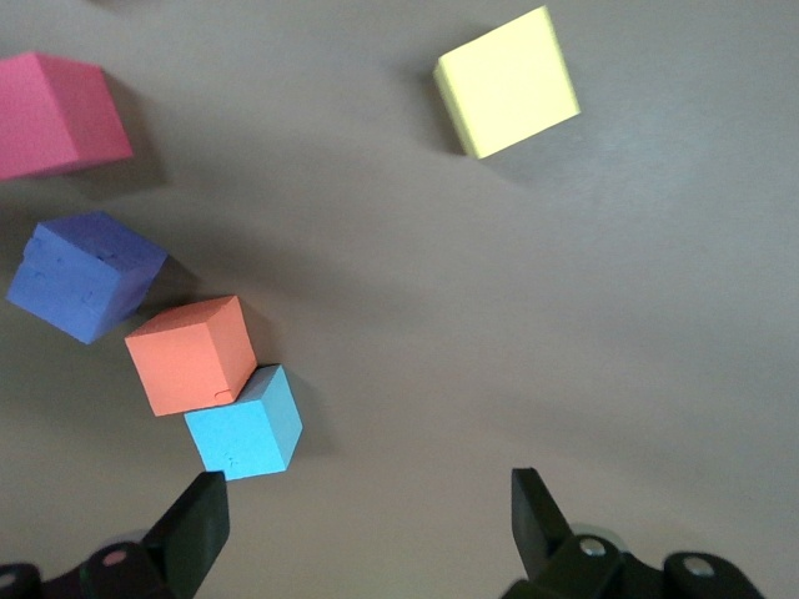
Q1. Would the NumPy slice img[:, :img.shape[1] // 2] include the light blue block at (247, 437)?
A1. yes

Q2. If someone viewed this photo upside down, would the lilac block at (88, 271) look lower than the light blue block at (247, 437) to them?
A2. yes

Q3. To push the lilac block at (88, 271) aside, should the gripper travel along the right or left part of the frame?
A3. left

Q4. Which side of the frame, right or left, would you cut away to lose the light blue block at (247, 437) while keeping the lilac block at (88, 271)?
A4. right

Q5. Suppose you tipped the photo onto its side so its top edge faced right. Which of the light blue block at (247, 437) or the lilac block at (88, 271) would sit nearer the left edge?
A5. the light blue block

